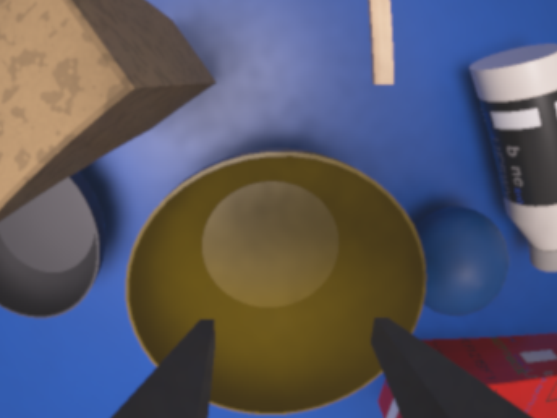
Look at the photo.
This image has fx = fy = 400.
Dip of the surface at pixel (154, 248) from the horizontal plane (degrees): 72°
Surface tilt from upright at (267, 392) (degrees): 9°
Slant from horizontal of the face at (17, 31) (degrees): 0°
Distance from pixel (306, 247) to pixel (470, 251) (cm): 8.3cm
